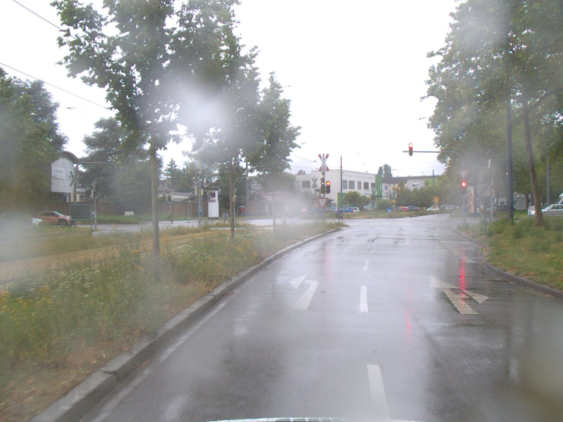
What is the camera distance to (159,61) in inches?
392

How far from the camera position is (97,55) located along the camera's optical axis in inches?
386

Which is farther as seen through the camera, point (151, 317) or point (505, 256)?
point (505, 256)

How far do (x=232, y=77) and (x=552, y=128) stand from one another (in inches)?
1169

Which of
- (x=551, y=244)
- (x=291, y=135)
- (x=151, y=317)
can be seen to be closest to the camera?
(x=151, y=317)

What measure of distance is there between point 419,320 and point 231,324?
2.60 meters

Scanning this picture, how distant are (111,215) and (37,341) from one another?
68110 millimetres

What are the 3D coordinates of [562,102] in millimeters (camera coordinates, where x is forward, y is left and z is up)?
(30568, -15235, 5633)

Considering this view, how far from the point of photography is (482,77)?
2649cm

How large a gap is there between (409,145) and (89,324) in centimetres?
3738

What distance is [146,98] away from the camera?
10.1m

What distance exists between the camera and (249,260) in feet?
45.5

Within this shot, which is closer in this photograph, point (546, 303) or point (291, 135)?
point (546, 303)

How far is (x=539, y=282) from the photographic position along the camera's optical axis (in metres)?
11.2

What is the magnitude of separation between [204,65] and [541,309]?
22.8 feet

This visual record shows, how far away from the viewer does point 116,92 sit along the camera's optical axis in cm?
1010

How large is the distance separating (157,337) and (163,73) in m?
5.31

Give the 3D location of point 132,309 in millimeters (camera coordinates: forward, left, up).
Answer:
(7157, 1862, -1175)

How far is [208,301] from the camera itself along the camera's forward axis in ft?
28.3

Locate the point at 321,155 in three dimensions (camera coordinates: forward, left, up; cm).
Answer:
(4185, -292, 392)

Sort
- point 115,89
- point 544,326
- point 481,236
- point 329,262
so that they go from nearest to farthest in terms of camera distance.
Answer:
1. point 544,326
2. point 115,89
3. point 481,236
4. point 329,262

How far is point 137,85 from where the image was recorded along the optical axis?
10.2m

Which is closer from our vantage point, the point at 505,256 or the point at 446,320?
the point at 446,320
